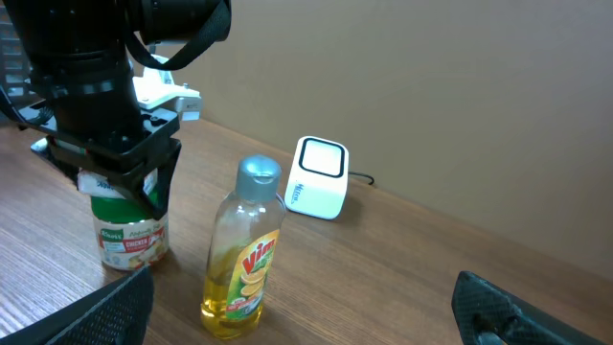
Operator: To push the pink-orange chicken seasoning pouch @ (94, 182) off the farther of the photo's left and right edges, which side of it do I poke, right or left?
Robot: left
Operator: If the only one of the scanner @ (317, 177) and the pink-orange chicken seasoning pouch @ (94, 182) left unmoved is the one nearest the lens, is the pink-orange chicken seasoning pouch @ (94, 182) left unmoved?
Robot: yes
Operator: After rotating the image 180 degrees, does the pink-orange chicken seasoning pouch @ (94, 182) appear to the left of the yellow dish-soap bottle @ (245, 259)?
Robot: no
